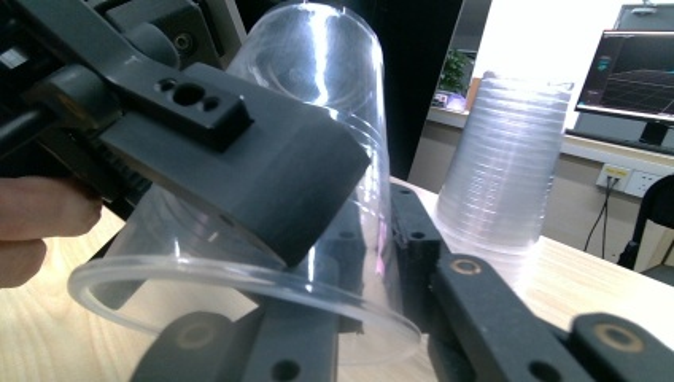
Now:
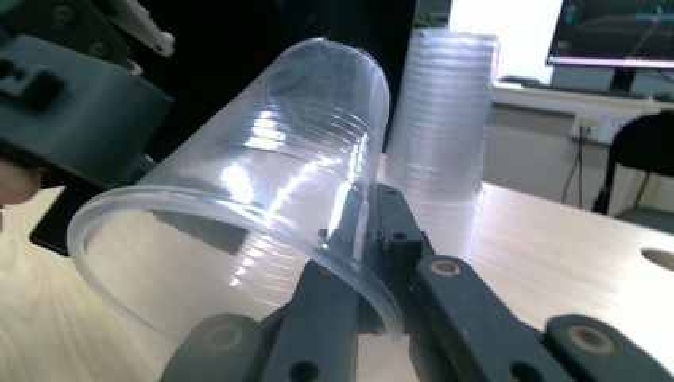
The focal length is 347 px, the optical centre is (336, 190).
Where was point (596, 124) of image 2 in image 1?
[625, 175]
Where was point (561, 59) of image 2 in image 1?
[592, 107]
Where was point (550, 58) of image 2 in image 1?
[580, 105]
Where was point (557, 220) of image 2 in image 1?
[593, 274]
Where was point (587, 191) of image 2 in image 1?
[610, 244]
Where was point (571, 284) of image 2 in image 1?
hidden
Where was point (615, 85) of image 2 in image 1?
[646, 137]
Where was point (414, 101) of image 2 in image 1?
[479, 141]
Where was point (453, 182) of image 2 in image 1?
[512, 228]
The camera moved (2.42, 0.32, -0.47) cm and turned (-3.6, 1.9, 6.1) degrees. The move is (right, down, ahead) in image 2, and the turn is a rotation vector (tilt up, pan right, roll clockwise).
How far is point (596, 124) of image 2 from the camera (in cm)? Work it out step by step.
In image 1: (625, 175)
Lens distortion: small
Corrected for the turn = (625, 175) rotated by (3.6, -1.9, -6.1) degrees = (604, 124)
Parallax in x = 604 - 596 = 8 px, too small to triangulate
Depth by eye ≈ 121.9 cm
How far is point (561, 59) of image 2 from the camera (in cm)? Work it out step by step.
In image 1: (592, 107)
Lens distortion: small
Corrected for the turn = (592, 107) rotated by (3.6, -1.9, -6.1) degrees = (568, 60)
Parallax in x = 568 - 561 = 7 px, too small to triangulate
Depth by eye ≈ 157.8 cm
